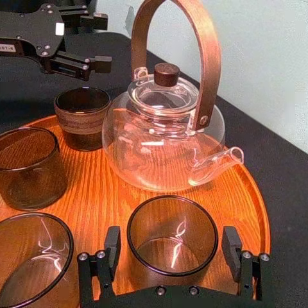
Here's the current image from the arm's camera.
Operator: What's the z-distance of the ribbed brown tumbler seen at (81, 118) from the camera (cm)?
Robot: 30 cm
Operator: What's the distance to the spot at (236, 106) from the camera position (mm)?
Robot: 459 mm
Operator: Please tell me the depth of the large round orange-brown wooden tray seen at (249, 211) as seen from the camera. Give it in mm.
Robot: 268 mm
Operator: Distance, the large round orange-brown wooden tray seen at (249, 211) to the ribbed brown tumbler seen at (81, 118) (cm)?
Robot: 22 cm
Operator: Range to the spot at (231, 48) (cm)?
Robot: 43 cm
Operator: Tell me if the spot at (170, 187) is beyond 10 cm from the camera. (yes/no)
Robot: yes
